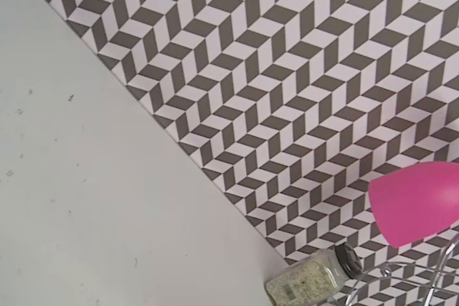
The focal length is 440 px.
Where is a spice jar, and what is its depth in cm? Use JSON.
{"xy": [322, 273], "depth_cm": 54.6}
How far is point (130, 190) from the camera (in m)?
0.463
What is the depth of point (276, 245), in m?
0.714
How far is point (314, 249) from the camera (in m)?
0.710
